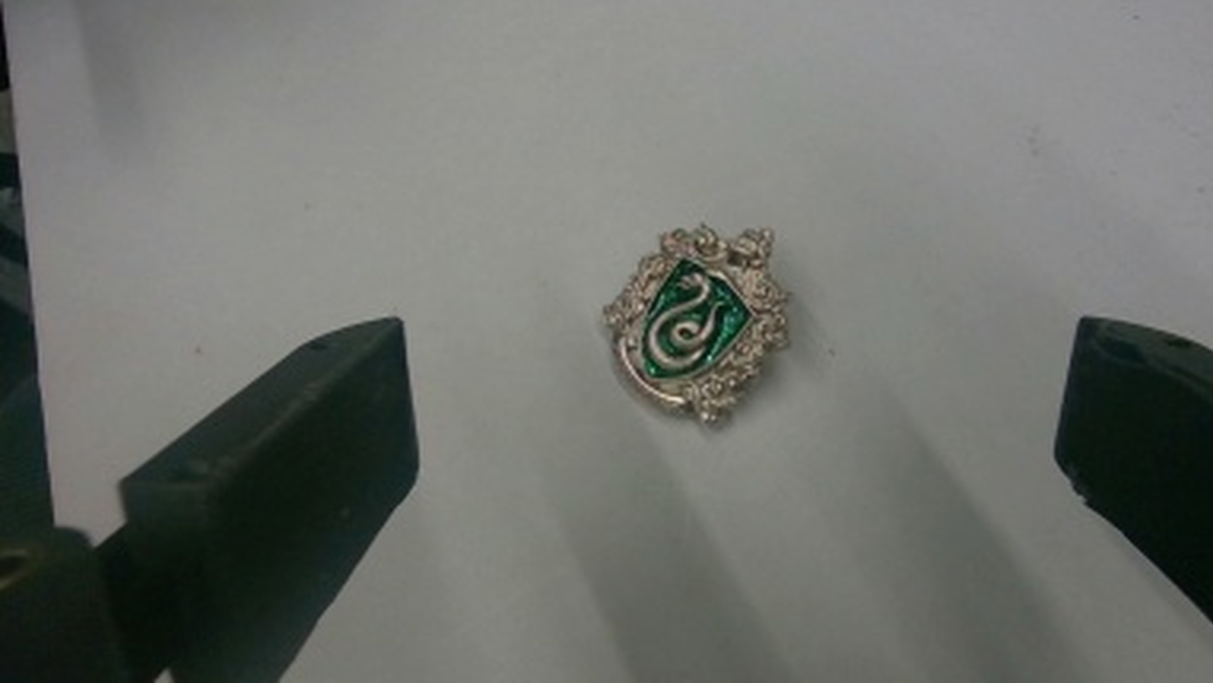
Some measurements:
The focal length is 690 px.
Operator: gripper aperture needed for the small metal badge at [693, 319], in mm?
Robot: 38 millimeters
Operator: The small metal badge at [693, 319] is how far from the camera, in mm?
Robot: 127 millimeters
